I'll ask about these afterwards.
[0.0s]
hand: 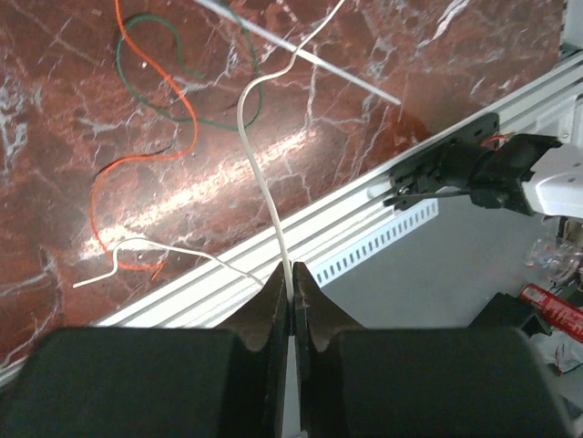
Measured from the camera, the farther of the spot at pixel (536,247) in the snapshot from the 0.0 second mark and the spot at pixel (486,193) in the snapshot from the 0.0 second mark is the spot at pixel (536,247) in the snapshot from the 0.0 second mark.
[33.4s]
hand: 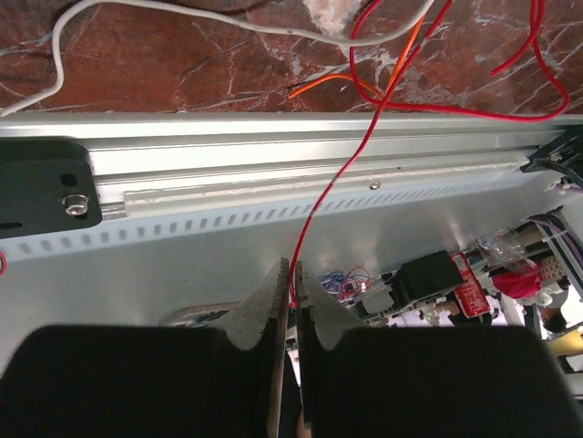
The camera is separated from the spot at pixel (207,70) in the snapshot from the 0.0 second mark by 33.1 cm.
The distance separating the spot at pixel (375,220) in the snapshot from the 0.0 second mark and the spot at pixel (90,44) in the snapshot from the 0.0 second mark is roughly 37.7 cm.
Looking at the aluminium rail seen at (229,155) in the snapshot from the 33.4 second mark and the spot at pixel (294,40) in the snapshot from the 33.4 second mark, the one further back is the aluminium rail seen at (229,155) in the snapshot from the 33.4 second mark.
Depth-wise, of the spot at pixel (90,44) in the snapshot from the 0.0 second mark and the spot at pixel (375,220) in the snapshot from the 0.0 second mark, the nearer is the spot at pixel (90,44) in the snapshot from the 0.0 second mark.
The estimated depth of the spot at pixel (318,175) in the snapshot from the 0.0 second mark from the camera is 43.0 cm.
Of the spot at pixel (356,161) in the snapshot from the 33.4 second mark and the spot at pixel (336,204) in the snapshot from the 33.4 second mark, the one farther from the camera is the spot at pixel (336,204) in the snapshot from the 33.4 second mark.
